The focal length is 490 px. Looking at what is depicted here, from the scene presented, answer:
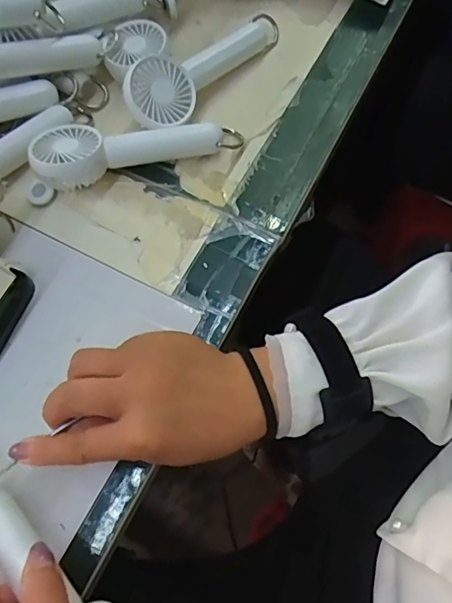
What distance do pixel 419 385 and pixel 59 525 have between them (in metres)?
0.238

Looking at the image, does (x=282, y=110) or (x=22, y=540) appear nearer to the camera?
(x=22, y=540)

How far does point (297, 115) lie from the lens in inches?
16.29

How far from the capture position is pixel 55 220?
0.389 meters

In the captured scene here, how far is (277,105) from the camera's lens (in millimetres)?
418

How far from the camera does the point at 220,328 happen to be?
0.353m

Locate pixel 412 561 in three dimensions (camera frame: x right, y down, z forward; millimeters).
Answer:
(93, 129, 245)

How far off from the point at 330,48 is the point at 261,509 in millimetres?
699

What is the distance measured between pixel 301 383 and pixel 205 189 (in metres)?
0.182

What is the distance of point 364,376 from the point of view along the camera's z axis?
30.3 cm

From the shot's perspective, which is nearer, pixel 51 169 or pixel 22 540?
pixel 22 540

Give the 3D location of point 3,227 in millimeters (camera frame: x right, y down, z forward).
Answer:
(-179, -60, 393)

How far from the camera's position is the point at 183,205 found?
1.279 ft

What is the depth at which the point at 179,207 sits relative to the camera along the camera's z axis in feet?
1.277

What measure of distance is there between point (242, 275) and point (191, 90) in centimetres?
16.5

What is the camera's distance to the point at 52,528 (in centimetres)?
31.0

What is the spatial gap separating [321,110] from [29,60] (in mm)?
243

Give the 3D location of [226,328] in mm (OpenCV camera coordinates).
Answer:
(0, 20, 353)

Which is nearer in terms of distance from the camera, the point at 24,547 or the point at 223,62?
the point at 24,547

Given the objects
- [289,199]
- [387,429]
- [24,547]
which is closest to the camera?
[24,547]

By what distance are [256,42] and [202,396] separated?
0.326 m

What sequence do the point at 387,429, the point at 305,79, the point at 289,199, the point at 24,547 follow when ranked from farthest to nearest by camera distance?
the point at 305,79, the point at 289,199, the point at 387,429, the point at 24,547

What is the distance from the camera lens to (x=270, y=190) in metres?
0.389
